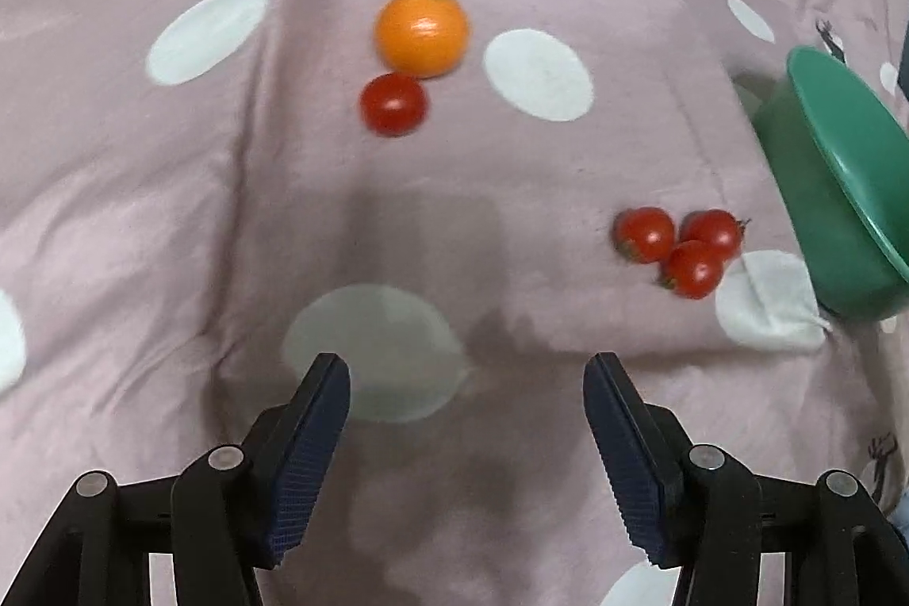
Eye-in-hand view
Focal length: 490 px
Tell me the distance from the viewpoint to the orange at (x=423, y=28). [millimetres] 215
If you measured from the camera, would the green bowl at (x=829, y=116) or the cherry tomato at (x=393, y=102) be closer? cherry tomato
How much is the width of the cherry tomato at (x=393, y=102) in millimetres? 30
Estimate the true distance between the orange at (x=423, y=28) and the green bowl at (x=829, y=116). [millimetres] 339
